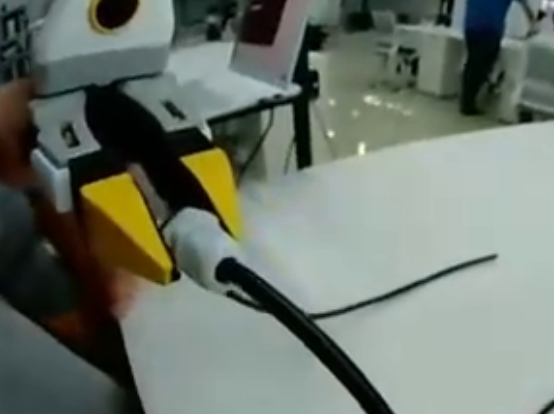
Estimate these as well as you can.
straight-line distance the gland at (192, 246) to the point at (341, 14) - 651.5 centimeters
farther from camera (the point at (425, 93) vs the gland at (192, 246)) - The point at (425, 93)
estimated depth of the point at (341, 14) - 584.7 centimeters
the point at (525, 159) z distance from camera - 74.1 centimeters
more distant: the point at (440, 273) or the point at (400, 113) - The point at (400, 113)
